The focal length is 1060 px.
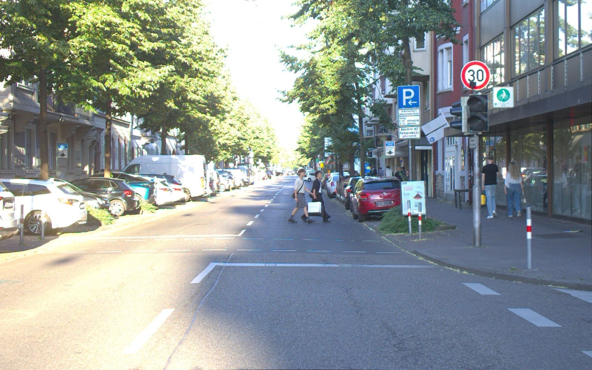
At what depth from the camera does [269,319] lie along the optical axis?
10920 mm

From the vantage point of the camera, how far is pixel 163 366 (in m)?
8.22

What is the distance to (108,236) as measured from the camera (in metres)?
26.5

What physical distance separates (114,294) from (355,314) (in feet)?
11.3

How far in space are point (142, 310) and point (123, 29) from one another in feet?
76.8

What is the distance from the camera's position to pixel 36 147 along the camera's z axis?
49.1m

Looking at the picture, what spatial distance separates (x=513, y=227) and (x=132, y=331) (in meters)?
18.8

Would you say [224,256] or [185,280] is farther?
[224,256]

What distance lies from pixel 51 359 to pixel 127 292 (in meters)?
5.00

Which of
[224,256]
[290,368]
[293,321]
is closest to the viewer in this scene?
[290,368]

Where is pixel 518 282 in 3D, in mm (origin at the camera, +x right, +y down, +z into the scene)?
(3262, 1469, 15381)

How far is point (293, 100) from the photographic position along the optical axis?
52.3m

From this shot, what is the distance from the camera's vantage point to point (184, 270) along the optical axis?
1660 cm

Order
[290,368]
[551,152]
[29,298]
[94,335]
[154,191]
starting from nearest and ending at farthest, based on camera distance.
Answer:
[290,368], [94,335], [29,298], [551,152], [154,191]

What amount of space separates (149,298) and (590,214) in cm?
1712

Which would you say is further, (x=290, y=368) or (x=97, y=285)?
(x=97, y=285)

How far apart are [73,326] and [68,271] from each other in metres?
6.37

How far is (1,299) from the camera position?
12.8m

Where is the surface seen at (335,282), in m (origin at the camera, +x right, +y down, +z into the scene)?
(0.58, 1.40, 14.72)

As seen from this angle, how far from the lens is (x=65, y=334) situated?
986 centimetres

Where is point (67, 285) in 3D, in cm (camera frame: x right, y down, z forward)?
(-307, 140, 1431)

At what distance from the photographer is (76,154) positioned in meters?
53.0

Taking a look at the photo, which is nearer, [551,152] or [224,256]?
[224,256]
